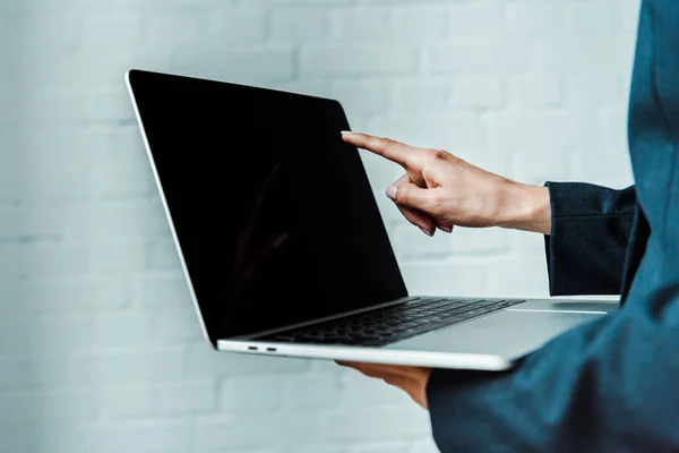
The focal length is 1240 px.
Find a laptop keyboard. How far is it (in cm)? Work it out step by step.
Position in the image: (394, 321)
Edge pixels: (260, 339), (523, 300)
Size in pixels = sqrt((523 - 260)^2 + (339 - 300)^2) = 266 px
Actual size ≈ 21.6 cm
Distance from the camera = focal length * actual size / size in pixels = 1240 * 21.6 / 266 = 100.7 cm
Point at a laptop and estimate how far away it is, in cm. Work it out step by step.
Position in the image: (309, 239)
Edge pixels: (126, 79), (506, 368)
Size in pixels = sqrt((506 - 126)^2 + (368 - 79)^2) = 477 px
Actual size ≈ 39.7 cm
Distance from the camera = focal length * actual size / size in pixels = 1240 * 39.7 / 477 = 103.2 cm
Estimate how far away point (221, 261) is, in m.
0.977
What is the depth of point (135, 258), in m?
1.385
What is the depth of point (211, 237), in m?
0.975
